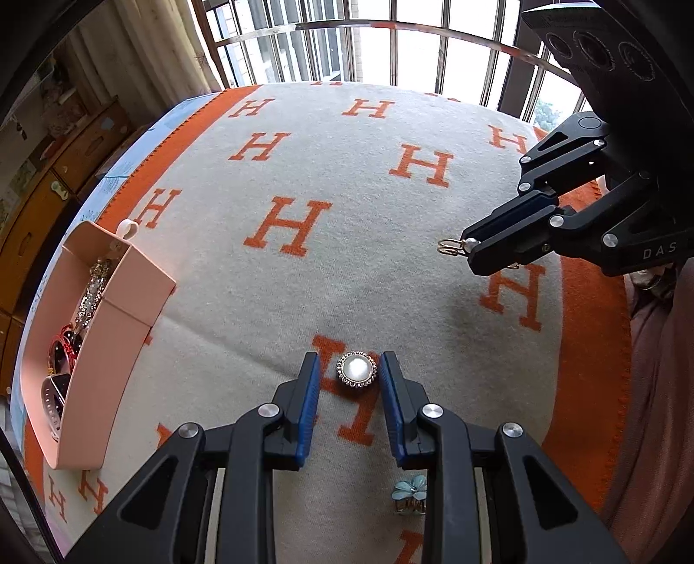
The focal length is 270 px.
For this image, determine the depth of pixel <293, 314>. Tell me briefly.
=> Somewhere near 14.2 centimeters.
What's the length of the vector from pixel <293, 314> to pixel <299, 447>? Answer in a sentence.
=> The distance is about 8.2 centimeters.
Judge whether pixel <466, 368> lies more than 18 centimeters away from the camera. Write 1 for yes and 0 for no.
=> 0
